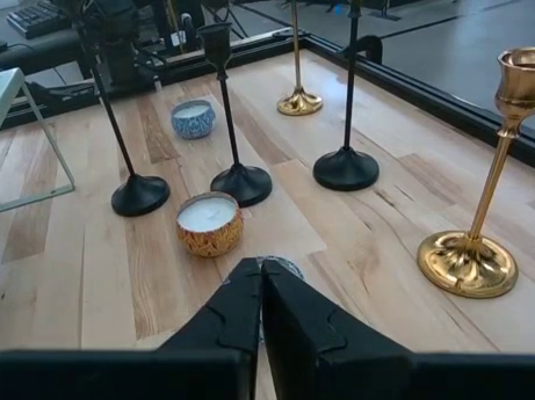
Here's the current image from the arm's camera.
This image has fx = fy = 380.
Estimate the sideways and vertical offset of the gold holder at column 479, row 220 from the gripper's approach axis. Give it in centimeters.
Go 16.8 cm right and 4.3 cm down.
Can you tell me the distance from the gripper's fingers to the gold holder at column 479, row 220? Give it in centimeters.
The gap is 22.7 cm.
